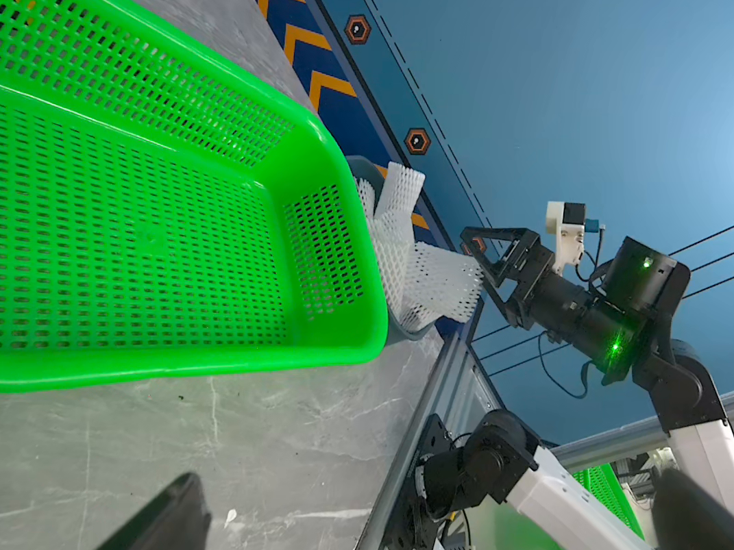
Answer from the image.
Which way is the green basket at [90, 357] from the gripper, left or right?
left

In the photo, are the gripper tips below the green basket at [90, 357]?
yes

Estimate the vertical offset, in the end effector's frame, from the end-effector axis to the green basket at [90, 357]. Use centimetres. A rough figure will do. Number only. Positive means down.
6

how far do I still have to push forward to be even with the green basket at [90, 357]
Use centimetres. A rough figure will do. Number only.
11

